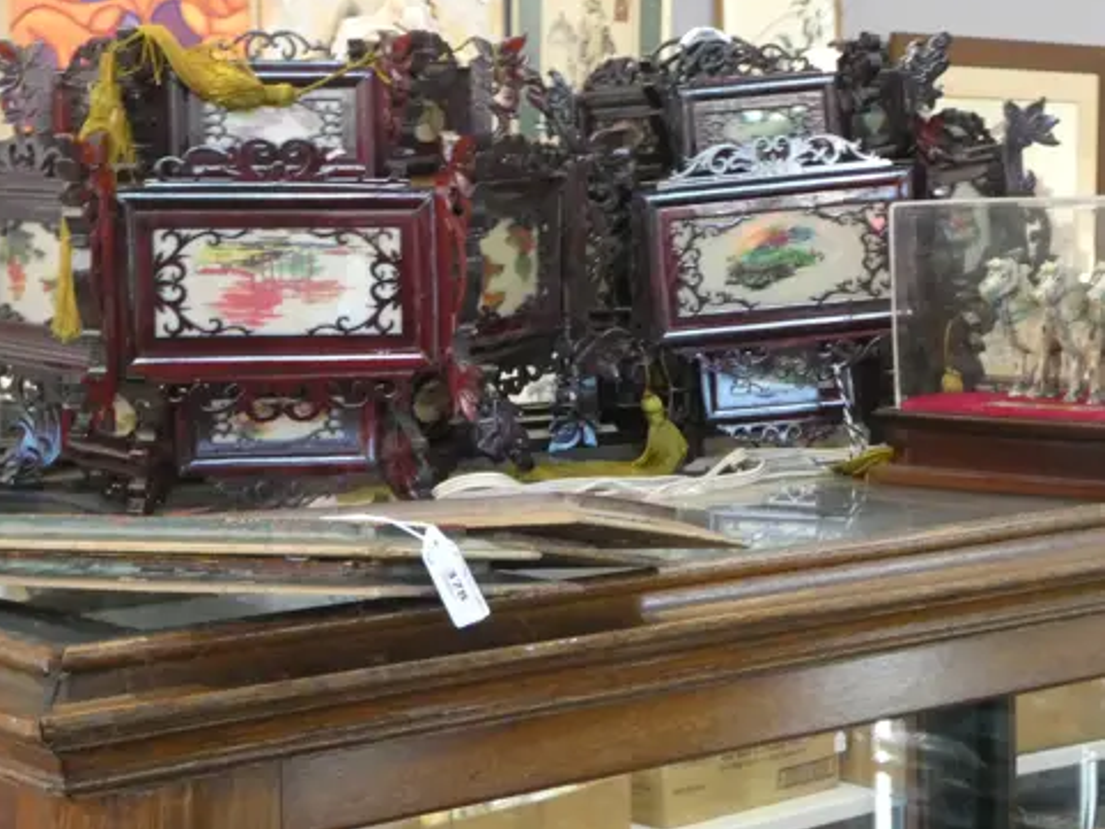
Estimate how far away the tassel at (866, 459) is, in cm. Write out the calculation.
Edges: (835, 474), (890, 448)
Actual span ≈ 3.7 cm
Span in the image = sqrt((890 - 835)^2 + (474 - 448)^2) = 61 px
Focal length ≈ 2670 px
Distance = focal length * actual span / span in the image = 2670 * 3.7 / 61 = 162.0 cm
